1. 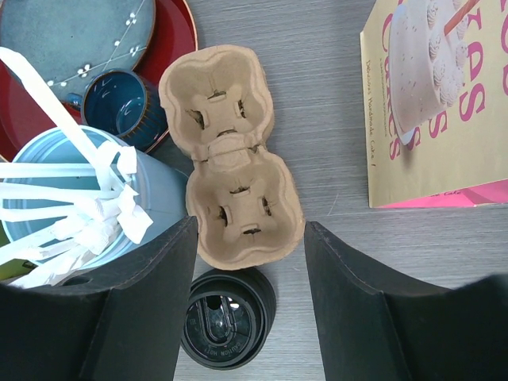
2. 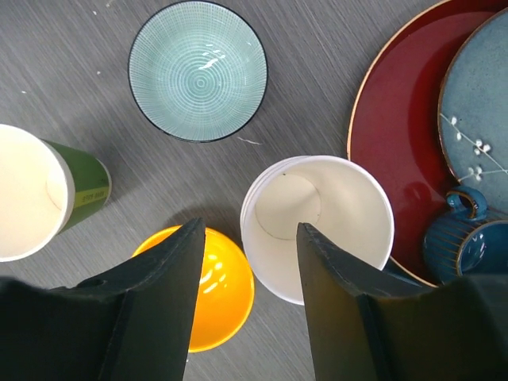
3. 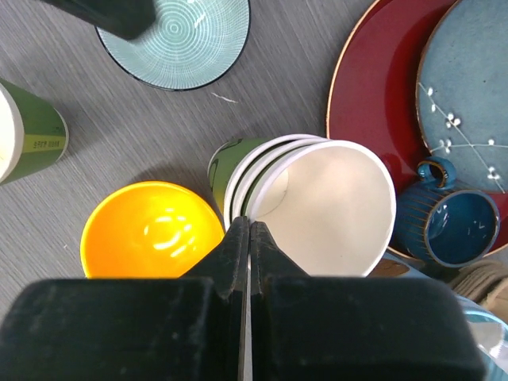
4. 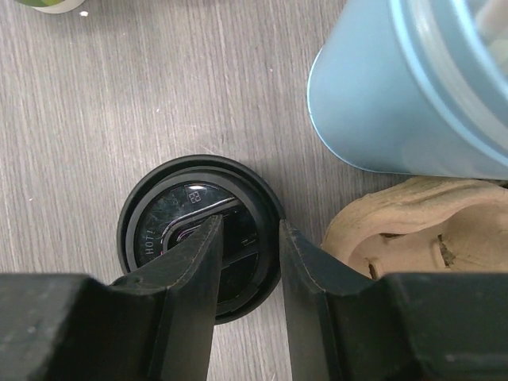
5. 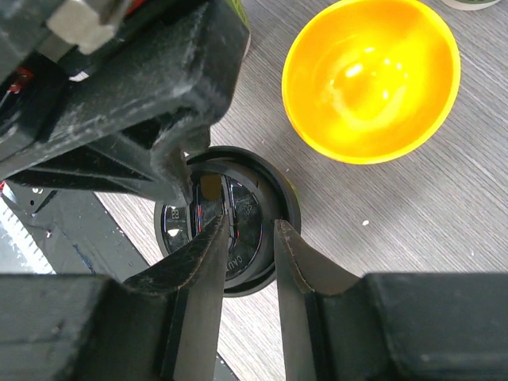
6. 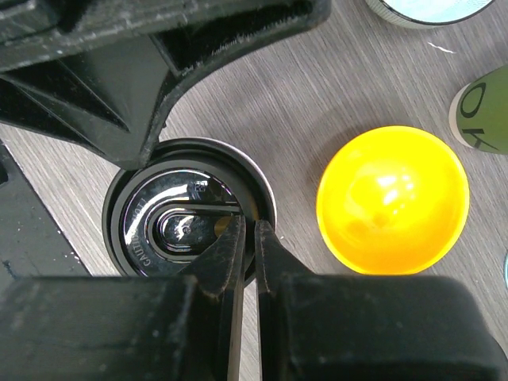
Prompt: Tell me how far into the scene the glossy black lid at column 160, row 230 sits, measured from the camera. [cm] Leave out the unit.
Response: 15.2

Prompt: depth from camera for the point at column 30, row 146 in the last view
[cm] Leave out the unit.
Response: 27.2

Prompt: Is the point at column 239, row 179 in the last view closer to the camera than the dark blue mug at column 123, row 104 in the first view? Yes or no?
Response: Yes

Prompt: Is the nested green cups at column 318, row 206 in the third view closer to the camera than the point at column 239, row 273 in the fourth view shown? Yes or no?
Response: No

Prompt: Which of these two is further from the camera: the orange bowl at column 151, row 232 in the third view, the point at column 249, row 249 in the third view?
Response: orange bowl at column 151, row 232 in the third view

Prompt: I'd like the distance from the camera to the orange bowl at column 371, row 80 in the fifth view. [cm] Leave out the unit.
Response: 23.7

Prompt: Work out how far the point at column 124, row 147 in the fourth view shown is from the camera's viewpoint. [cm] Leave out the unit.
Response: 21.5

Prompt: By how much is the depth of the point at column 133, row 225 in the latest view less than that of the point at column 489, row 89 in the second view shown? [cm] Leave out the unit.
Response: 15.8

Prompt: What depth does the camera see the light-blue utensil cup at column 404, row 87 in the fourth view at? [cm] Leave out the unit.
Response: 8.6

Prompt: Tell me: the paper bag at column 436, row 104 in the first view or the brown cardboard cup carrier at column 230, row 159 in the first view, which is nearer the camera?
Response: paper bag

